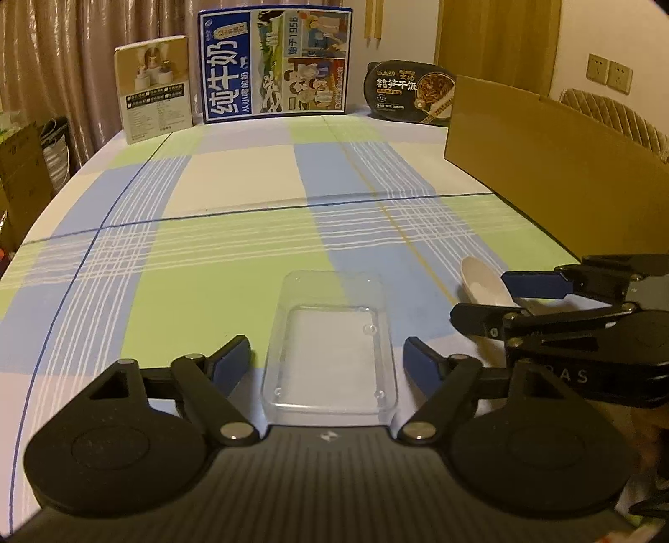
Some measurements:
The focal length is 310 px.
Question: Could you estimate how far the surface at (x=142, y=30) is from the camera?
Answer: 87.6 cm.

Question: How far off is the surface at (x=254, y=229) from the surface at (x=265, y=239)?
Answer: 1.9 cm.

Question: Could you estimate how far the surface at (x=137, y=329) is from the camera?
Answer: 16.8 cm.

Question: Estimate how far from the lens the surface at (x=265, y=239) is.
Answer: 24.7 cm.

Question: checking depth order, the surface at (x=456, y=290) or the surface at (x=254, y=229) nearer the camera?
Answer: The surface at (x=456, y=290).

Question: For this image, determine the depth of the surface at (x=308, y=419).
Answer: 13.2 cm.

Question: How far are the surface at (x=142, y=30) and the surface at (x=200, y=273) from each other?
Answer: 142.4 cm.

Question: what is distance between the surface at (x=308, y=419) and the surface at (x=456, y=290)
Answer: 13.7 cm.

